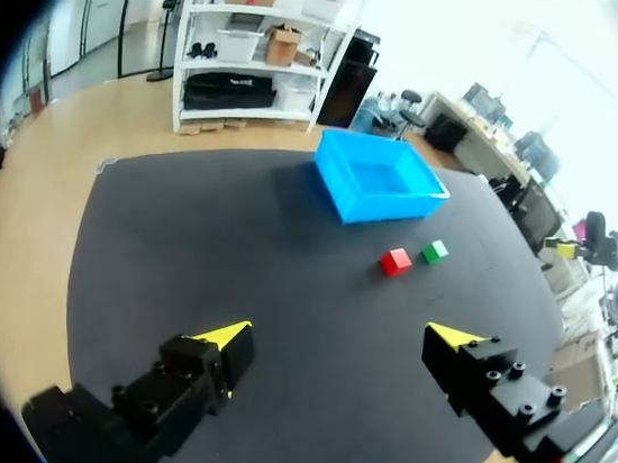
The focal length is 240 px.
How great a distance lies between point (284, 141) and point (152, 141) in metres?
1.028

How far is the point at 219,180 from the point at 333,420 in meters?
0.370

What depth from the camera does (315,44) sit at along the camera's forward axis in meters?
1.577

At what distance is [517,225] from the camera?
131.2 cm

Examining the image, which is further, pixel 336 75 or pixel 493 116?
pixel 493 116

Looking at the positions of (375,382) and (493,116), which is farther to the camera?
(493,116)

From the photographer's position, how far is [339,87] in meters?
1.721

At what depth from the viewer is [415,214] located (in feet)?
1.384

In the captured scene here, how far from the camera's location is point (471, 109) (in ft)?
6.943

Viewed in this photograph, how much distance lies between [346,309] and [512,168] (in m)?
2.448

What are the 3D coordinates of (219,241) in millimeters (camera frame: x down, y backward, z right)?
(12, -297, -118)

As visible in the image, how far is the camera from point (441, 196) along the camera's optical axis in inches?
15.28

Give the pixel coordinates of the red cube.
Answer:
[394, 262]

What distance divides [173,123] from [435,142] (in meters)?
2.862

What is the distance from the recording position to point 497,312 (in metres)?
0.348

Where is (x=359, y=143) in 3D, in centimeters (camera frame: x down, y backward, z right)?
(-17.6, -43.8, 9.5)

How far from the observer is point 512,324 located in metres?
0.341

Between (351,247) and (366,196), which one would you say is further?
(351,247)
